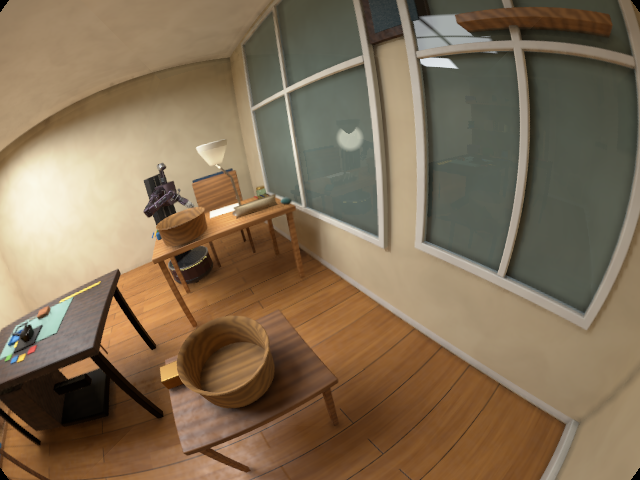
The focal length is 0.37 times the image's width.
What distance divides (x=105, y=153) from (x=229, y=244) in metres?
2.309

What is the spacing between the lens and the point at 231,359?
0.822 metres

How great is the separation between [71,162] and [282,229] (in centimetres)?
332.1

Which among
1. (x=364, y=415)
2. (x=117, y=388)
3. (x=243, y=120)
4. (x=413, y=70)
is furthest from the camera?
(x=243, y=120)

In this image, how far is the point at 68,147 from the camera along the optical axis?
1728 mm

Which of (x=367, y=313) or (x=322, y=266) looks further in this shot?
(x=322, y=266)

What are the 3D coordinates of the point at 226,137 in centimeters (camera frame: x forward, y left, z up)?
(309.0, 138.2, 151.5)

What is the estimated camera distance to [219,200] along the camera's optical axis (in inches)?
89.61

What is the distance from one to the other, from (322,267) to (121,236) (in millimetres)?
2963

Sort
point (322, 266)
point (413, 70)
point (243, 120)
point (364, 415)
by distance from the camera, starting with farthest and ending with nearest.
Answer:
point (243, 120) > point (322, 266) > point (364, 415) > point (413, 70)

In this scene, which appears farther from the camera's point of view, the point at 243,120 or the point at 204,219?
the point at 243,120

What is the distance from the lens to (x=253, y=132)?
276.7cm

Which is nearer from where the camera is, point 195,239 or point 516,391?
point 516,391

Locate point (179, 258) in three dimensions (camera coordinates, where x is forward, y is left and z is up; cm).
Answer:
(234.6, 158.6, -20.9)

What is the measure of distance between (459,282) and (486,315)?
0.236 metres

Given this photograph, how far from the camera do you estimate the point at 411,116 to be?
0.966 m

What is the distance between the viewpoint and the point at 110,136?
2.099 metres

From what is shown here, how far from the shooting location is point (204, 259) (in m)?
2.366

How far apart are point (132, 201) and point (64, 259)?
62.05 inches

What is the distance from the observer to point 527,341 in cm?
75.8

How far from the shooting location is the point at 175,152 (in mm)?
2746

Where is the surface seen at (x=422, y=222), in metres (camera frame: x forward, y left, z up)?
(1.111, -0.514, 0.088)

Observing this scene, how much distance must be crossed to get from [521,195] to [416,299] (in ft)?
3.101
